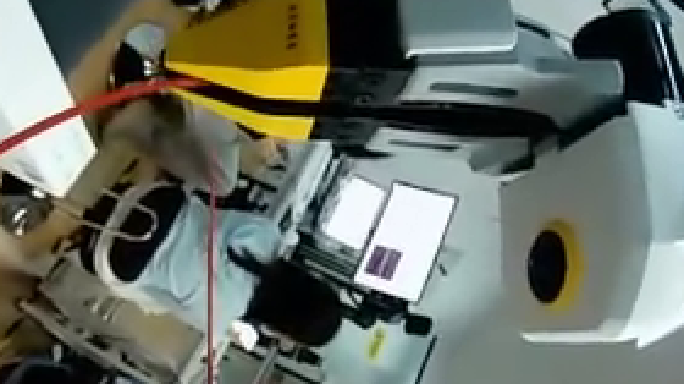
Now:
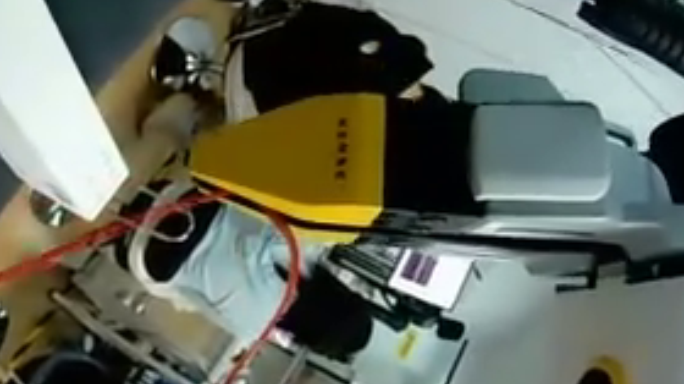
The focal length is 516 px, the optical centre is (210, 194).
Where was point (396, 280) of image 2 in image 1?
[361, 275]
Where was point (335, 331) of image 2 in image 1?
[305, 323]
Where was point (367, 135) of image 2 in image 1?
[313, 13]
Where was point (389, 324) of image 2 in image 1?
[357, 321]
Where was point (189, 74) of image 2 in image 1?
[147, 80]
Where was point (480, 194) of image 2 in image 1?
[409, 51]
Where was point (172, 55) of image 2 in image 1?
[130, 61]
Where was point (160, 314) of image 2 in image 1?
[128, 319]
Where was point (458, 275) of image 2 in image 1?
[422, 267]
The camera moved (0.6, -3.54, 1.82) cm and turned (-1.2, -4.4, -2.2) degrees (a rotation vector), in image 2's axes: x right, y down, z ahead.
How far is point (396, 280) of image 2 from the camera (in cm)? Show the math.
Same point in image 1: (361, 275)
Lens distortion: too large to triangulate
Depth by eye ~ 230.9 cm
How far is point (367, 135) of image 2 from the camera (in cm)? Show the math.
Same point in image 1: (313, 13)
Lens distortion: too large to triangulate
Depth by eye ~ 10.6 cm
